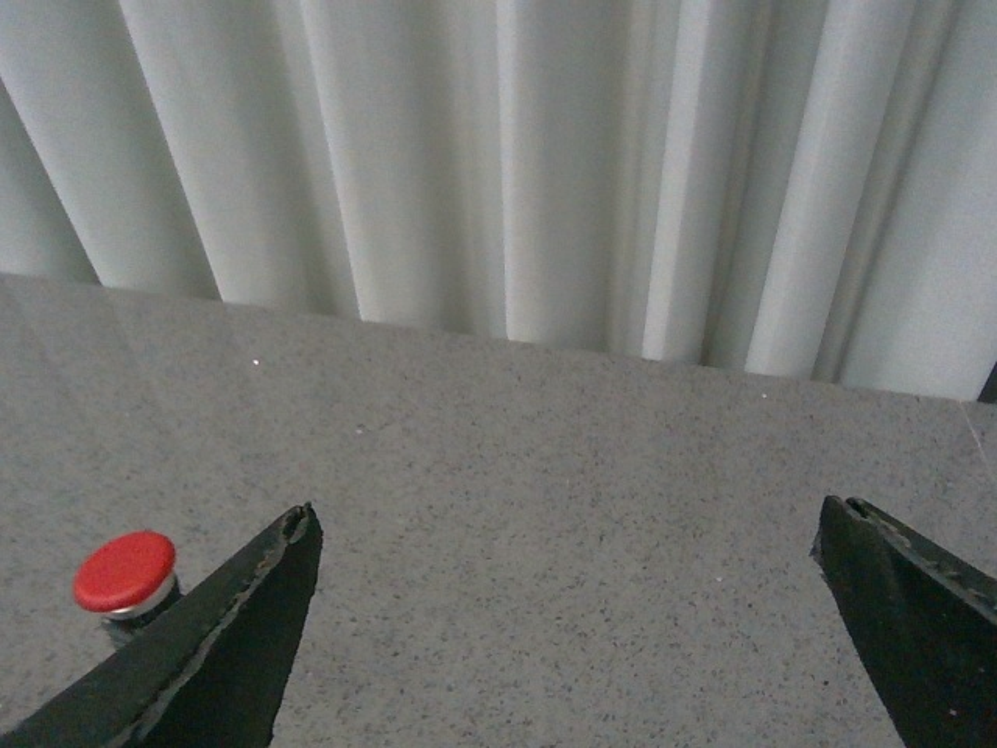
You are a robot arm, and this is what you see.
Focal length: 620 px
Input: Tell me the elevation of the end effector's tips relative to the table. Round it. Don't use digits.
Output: twenty-one centimetres
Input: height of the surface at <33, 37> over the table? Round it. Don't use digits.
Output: twenty-four centimetres
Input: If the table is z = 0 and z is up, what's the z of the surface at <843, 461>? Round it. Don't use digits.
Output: zero centimetres
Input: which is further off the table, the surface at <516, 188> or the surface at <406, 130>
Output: the surface at <406, 130>
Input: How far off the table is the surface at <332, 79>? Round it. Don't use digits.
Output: twenty-one centimetres
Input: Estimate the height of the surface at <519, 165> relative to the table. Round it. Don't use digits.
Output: fifteen centimetres
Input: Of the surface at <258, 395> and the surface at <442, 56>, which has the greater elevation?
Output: the surface at <442, 56>
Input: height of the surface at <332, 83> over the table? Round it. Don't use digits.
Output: twenty centimetres
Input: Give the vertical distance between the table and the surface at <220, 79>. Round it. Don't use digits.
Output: twenty-one centimetres
